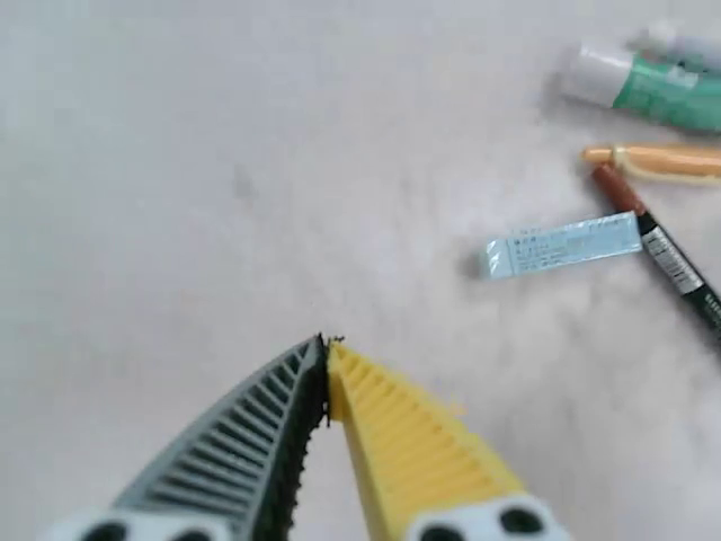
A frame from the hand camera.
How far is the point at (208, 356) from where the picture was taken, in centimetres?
around 20.8 cm
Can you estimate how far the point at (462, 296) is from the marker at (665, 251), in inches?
around 3.2 in
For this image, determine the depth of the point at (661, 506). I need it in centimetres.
around 19.6 cm
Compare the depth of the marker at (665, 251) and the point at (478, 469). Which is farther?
the marker at (665, 251)
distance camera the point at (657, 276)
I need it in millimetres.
around 208 mm
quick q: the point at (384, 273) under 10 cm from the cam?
nope
